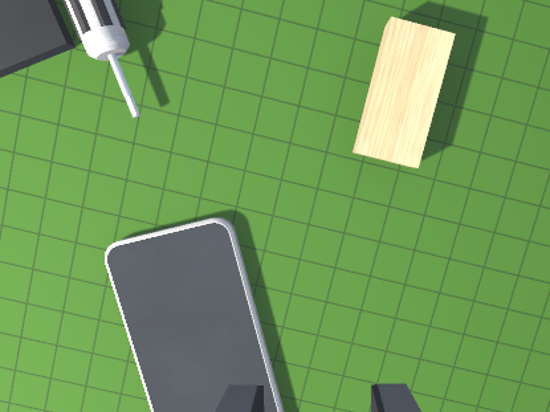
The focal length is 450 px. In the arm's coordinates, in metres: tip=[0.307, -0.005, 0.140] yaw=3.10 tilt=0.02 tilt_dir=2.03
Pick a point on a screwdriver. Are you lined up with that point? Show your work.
Screwdriver: pixel (93, 13)
Where the gripper would land: (314, 275)
Offset right in the image ~ -0.100 m
Offset up in the image ~ 0.129 m
Image right, in the arm's axes = (cos(yaw), sin(yaw)) = (cos(3.10), sin(3.10)) = (-0.999, 0.042)
Image up, in the arm's axes = (-sin(yaw), cos(yaw)) = (-0.042, -0.999)
Move = offset right * image right + offset up * image up = -0.100 * (-0.999, 0.042) + 0.129 * (-0.042, -0.999) = (0.094, -0.133) m
Target = tip + move = (0.307, -0.005) + (0.094, -0.133) = (0.401, -0.138) m
Length of the move = sqrt(0.094**2 + (-0.133)**2) = 0.163 m
Lined up (within 0.02 m)? 0.163 >= 0.02, so no
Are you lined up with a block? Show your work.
Block: pixel (403, 92)
Where the gripper would land: (314, 275)
Offset right in the image ~ 0.042 m
Offset up in the image ~ 0.094 m
Image right, in the arm's axes = (cos(yaw), sin(yaw)) = (cos(3.10), sin(3.10)) = (-0.999, 0.042)
Image up, in the arm's axes = (-sin(yaw), cos(yaw)) = (-0.042, -0.999)
Move = offset right * image right + offset up * image up = 0.042 * (-0.999, 0.042) + 0.094 * (-0.042, -0.999) = (-0.046, -0.092) m
Target = tip + move = (0.307, -0.005) + (-0.046, -0.092) = (0.261, -0.097) m
Length of the move = sqrt((-0.046)**2 + (-0.092)**2) = 0.103 m
Lined up (within 0.02 m)? 0.103 >= 0.02, so no
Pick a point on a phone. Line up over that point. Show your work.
Phone: pixel (194, 331)
Where the gripper would land: (314, 275)
Offset right in the image ~ -0.064 m
Offset up in the image ~ -0.027 m
Image right, in the arm's axes = (cos(yaw), sin(yaw)) = (cos(3.10), sin(3.10)) = (-0.999, 0.042)
Image up, in the arm's axes = (-sin(yaw), cos(yaw)) = (-0.042, -0.999)
Move = offset right * image right + offset up * image up = -0.064 * (-0.999, 0.042) + (-0.027) * (-0.042, -0.999) = (0.065, 0.024) m
Target = tip + move = (0.307, -0.005) + (0.065, 0.024) = (0.372, 0.019) m
Length of the move = sqrt(0.065**2 + 0.024**2) = 0.069 m
Lined up before the move (within 0.02 m)? 0.069 >= 0.02, so no
